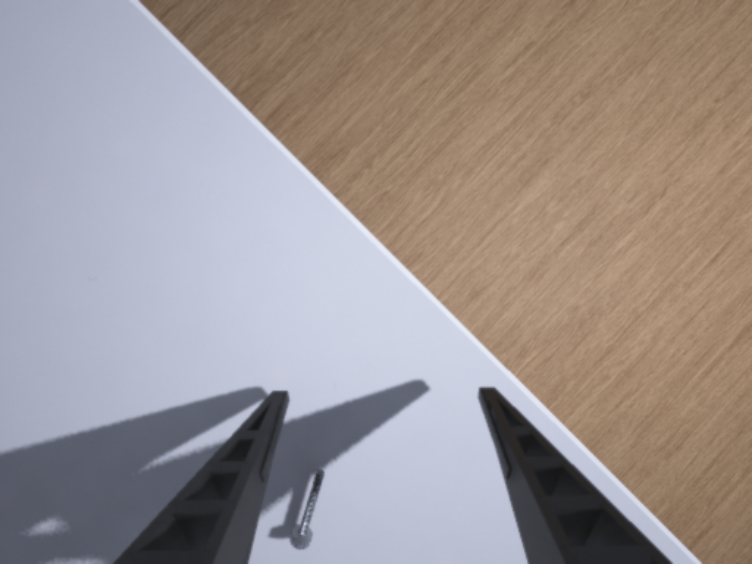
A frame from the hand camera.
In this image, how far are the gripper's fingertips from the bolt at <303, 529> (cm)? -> Approximately 5.4 centimeters
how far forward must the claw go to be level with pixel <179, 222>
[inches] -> Approximately 1.0 inches
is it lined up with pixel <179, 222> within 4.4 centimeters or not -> No
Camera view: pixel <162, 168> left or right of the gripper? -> Left
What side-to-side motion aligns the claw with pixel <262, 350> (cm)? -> Left 4.0 centimeters
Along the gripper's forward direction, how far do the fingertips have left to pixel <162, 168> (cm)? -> Approximately 3.2 centimeters
